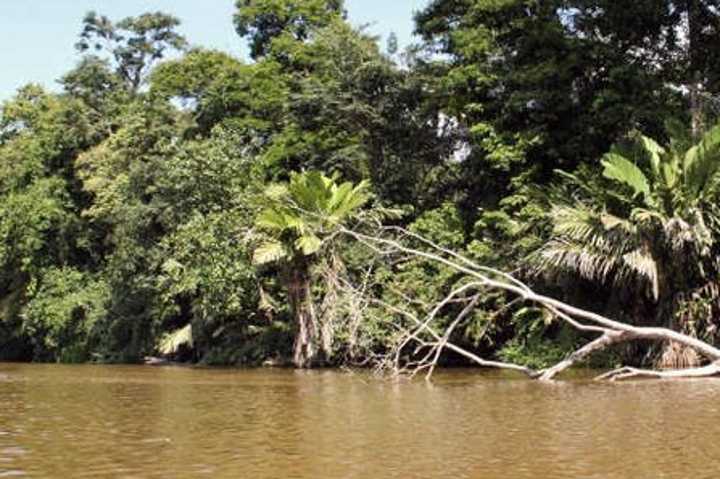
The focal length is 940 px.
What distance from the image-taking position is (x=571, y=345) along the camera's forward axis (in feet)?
62.8

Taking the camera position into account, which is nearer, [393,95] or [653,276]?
[653,276]

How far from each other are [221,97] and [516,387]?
72.2ft

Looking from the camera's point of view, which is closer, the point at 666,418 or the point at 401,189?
the point at 666,418

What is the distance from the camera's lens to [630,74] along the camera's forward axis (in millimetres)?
21032

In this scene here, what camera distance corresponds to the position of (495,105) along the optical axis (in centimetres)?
2300

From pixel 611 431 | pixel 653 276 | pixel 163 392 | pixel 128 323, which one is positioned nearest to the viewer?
pixel 611 431

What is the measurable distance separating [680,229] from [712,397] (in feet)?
22.9

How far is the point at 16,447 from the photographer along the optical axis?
8.03 m

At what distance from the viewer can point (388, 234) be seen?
82.2ft

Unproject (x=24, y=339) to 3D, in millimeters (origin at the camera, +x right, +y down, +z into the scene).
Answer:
(-14673, 4366, 43275)

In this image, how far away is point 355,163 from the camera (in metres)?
27.8

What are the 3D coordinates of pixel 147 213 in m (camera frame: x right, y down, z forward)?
(-6.64, -0.83, 30.38)

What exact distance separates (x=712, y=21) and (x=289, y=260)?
11.6 metres

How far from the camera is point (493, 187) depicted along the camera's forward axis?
943 inches

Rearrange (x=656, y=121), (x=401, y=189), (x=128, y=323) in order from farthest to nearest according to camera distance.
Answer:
(x=128, y=323) → (x=401, y=189) → (x=656, y=121)

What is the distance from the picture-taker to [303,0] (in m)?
40.3

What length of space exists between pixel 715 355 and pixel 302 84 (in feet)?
58.2

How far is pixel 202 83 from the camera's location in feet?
127

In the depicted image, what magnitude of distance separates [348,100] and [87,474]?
22.6 meters

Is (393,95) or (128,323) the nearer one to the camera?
(393,95)

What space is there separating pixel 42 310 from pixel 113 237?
14.8 feet

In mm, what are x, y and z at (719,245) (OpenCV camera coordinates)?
(6958, 133, 17741)
